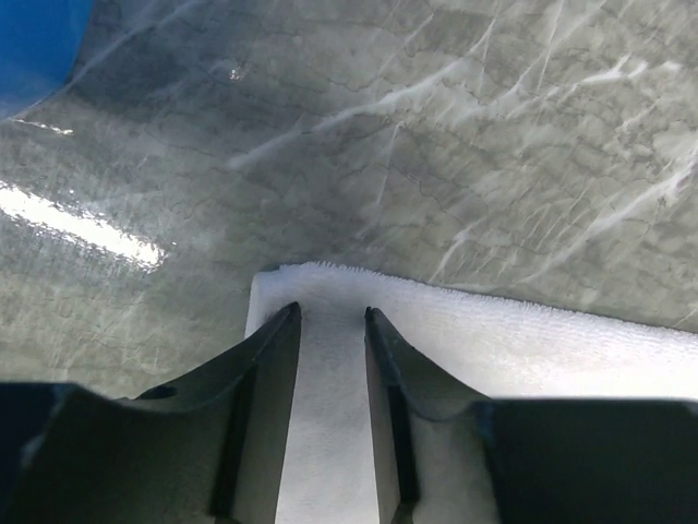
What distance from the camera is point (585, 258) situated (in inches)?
6.92

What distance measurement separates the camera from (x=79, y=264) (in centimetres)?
13.2

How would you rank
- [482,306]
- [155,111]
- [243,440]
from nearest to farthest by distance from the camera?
[243,440], [155,111], [482,306]

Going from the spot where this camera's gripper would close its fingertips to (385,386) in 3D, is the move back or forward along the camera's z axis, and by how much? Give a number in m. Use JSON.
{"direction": "back", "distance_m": 0.066}

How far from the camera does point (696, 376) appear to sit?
0.21 metres

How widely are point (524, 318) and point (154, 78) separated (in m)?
0.16

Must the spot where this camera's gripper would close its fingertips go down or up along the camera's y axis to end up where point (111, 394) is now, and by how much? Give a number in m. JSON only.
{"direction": "down", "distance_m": 0.028}

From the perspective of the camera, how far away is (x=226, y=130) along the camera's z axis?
130 millimetres

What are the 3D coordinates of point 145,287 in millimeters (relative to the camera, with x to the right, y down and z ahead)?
(-66, 7, 139)

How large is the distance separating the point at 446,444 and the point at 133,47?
13.1 centimetres

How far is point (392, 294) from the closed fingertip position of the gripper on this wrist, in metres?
0.03

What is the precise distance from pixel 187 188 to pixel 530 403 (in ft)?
0.40

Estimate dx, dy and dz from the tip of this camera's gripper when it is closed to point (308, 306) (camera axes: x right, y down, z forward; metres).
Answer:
(-0.008, -0.003, 0.003)

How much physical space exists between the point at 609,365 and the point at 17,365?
233mm

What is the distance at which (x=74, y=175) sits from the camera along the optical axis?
12.4cm

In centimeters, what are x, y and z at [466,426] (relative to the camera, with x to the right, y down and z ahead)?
(0.9, 1.2, 3.2)

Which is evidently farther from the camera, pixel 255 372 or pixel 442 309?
pixel 442 309

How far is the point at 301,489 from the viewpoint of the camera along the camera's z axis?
0.578 ft

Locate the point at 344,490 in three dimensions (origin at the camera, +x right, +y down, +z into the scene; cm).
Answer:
(-0.1, 9.7, 18.1)

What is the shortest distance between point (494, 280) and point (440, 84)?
7.7cm

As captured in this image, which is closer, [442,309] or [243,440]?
[243,440]

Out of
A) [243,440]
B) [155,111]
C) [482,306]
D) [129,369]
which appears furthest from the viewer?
[482,306]

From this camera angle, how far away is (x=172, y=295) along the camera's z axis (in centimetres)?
14.2

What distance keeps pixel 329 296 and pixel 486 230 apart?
64 mm

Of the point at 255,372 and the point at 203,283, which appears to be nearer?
the point at 255,372

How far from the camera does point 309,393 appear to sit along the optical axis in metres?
0.16

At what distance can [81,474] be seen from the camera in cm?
3.5
